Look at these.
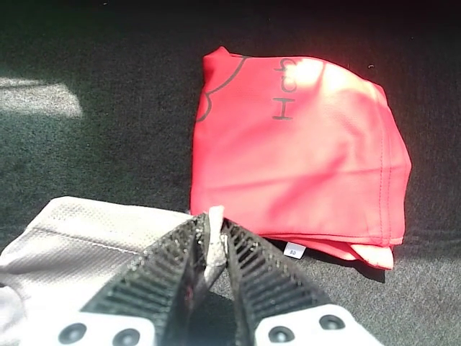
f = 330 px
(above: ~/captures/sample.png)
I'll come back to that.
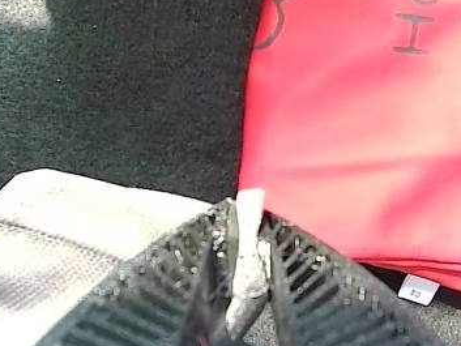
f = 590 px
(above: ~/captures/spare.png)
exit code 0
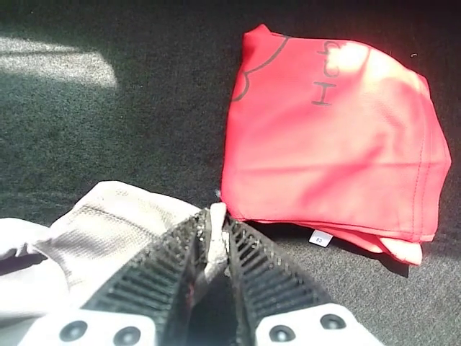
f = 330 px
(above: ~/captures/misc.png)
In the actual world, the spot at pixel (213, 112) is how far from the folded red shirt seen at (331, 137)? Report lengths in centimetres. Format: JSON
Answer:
{"result_cm": 9.4}
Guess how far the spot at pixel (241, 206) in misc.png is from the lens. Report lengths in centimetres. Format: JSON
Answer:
{"result_cm": 22.5}
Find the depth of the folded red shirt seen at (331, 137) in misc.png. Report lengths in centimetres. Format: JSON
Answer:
{"result_cm": 23.5}
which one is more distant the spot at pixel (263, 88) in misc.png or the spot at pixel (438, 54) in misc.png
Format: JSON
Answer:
{"result": "spot at pixel (438, 54) in misc.png"}
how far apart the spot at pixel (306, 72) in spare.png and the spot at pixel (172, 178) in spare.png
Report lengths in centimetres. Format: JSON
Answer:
{"result_cm": 7.4}
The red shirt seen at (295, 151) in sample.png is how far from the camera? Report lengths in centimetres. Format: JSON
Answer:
{"result_cm": 23.8}
